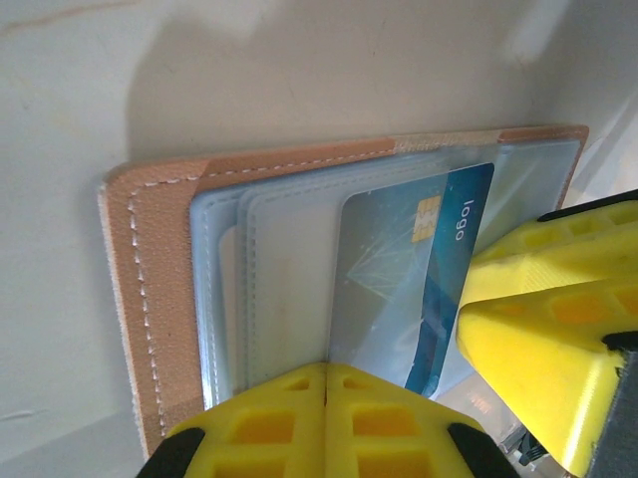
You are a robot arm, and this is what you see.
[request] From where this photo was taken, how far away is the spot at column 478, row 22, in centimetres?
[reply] 9 centimetres
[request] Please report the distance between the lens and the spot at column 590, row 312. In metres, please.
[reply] 0.09 metres
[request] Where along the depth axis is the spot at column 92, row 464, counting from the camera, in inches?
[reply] 3 inches
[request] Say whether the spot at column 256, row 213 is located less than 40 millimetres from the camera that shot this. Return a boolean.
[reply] False
